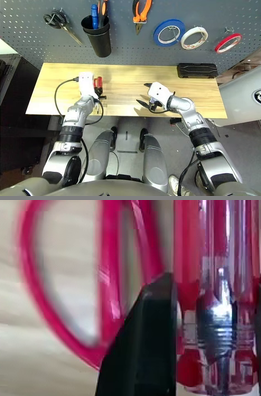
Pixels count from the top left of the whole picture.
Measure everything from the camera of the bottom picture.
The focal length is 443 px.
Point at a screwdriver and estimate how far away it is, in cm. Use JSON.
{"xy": [215, 221], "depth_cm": 11.9}
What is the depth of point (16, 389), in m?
0.17
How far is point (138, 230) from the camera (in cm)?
18.6
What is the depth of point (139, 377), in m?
0.08
